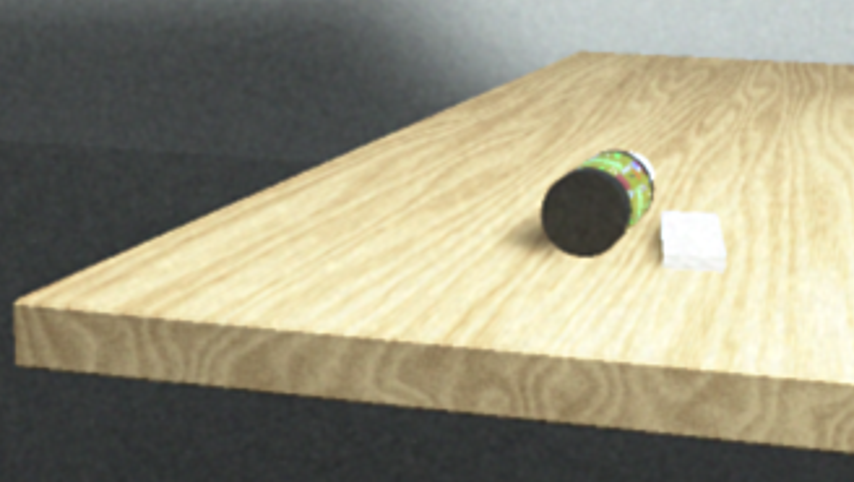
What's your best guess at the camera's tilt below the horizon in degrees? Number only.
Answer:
12
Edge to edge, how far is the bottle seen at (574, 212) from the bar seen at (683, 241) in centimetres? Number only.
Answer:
0.8
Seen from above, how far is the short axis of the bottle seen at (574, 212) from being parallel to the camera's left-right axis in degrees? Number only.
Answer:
17
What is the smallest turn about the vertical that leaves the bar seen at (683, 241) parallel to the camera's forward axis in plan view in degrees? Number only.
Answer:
8
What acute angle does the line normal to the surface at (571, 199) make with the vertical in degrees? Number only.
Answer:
90
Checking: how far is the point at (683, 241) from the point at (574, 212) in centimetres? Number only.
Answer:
5.8
